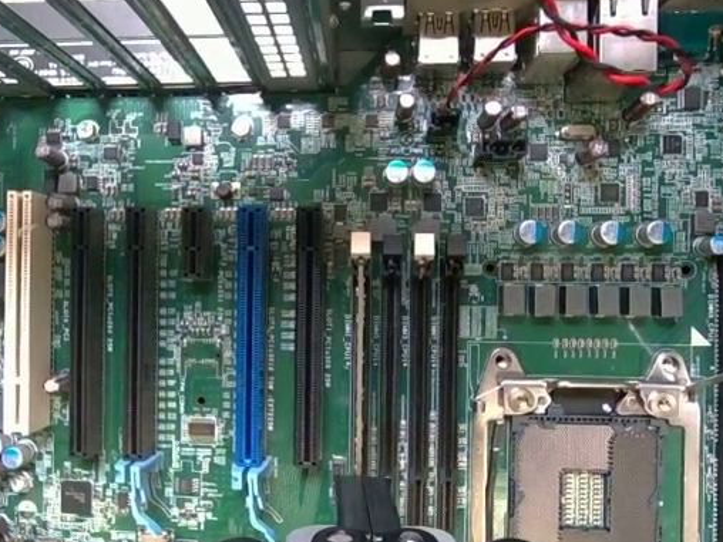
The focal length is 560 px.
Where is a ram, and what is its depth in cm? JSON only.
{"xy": [360, 364], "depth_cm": 19.6}
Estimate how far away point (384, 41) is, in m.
0.194
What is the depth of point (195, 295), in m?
0.205
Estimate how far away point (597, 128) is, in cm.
19.3
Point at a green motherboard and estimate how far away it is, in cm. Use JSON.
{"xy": [577, 192], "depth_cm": 19.4}
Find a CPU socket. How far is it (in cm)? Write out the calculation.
Location: (585, 473)
Edges: (470, 472), (699, 478)
Apparent size = sqrt((699 - 470)^2 + (478 - 472)^2) = 229 px
Real size ≈ 7.7 cm
Depth = focal length * real size / apparent size = 560 * 7.7 / 229 = 18.8 cm
